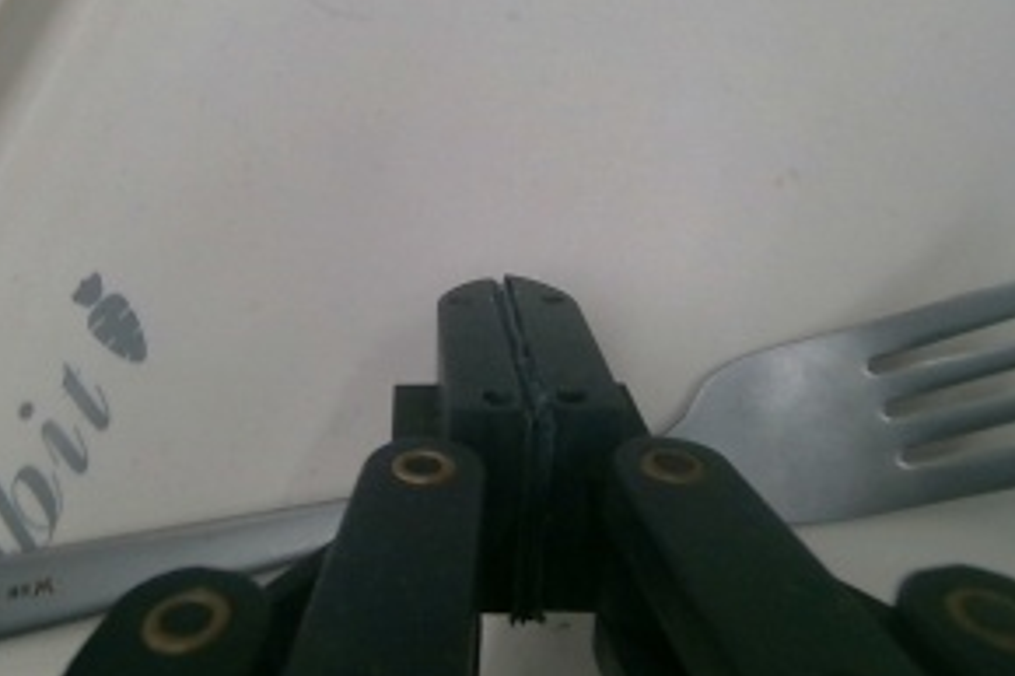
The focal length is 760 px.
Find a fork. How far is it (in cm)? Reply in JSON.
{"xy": [792, 411], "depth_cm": 10.3}
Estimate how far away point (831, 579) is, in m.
0.06
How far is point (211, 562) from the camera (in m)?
0.11
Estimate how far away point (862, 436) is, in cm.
10.0
